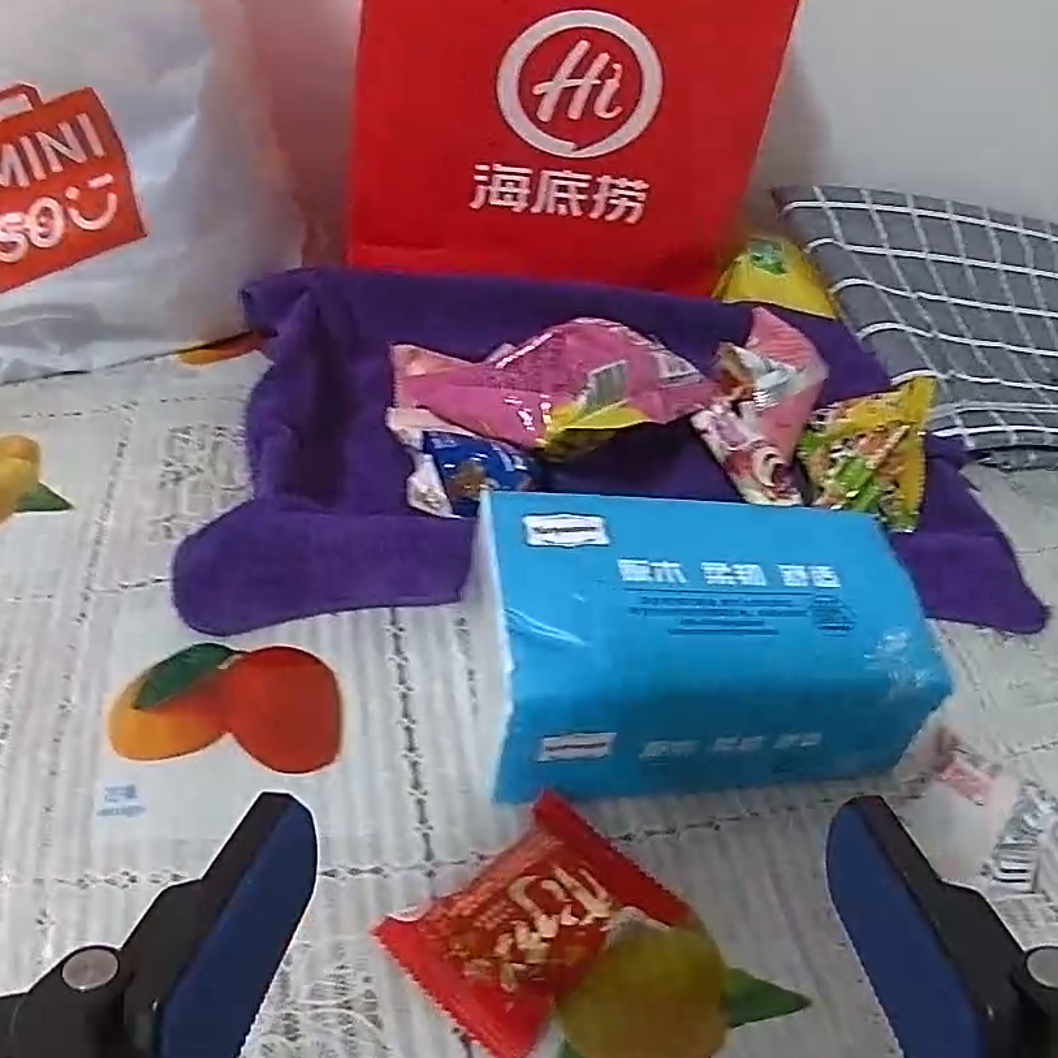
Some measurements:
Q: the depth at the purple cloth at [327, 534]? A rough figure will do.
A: 27 cm.
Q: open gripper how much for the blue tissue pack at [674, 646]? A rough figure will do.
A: 10 cm.
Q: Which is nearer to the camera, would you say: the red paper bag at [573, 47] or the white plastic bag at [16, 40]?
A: The white plastic bag.
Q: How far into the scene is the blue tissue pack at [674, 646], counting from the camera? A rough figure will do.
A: 23 cm.
